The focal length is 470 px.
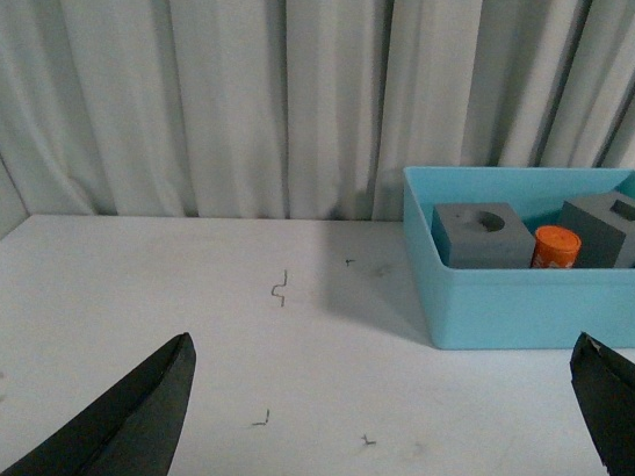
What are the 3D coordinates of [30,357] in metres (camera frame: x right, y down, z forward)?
(-0.278, 0.115, 0.453)

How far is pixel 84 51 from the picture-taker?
54.3 centimetres

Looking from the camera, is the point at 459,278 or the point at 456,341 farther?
the point at 456,341

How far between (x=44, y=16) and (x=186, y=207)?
281mm

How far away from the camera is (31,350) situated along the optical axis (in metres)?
0.462

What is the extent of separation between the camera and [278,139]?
2.002 feet

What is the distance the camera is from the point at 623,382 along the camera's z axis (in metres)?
0.081

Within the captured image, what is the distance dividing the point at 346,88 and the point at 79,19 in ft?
1.021

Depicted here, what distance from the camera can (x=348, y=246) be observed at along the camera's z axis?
0.618 meters

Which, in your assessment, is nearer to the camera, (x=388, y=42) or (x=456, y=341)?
(x=456, y=341)

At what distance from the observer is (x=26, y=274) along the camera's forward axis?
0.562 metres

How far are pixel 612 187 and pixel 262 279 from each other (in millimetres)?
474

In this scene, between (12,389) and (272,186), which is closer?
(12,389)

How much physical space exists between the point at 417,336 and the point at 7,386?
1.277ft

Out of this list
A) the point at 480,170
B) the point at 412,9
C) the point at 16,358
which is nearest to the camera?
the point at 16,358

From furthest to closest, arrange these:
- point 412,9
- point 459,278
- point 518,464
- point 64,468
point 412,9 > point 459,278 > point 518,464 > point 64,468

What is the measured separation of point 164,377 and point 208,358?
0.387m

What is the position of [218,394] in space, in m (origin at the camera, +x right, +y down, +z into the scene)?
(-0.088, 0.139, 0.415)

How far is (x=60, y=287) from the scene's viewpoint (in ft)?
1.785

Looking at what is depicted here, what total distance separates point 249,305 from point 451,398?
0.767 feet

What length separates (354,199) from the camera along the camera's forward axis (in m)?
0.657

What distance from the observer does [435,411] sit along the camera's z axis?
39.8 centimetres

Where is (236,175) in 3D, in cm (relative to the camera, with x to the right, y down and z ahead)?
(-11.0, -8.4, 63.5)
